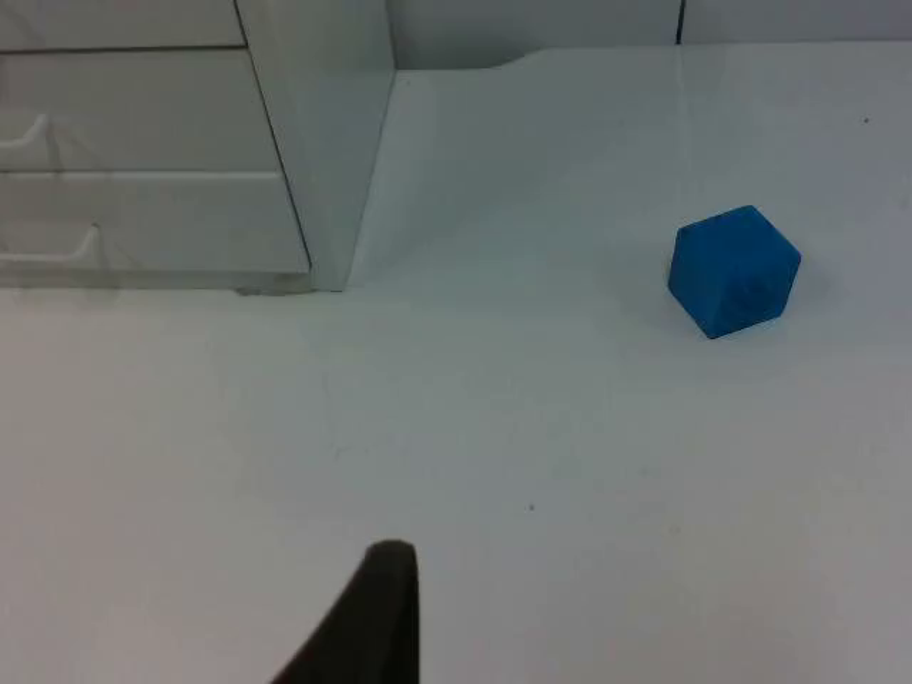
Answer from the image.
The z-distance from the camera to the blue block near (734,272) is 19 inches.
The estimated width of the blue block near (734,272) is 3 inches.
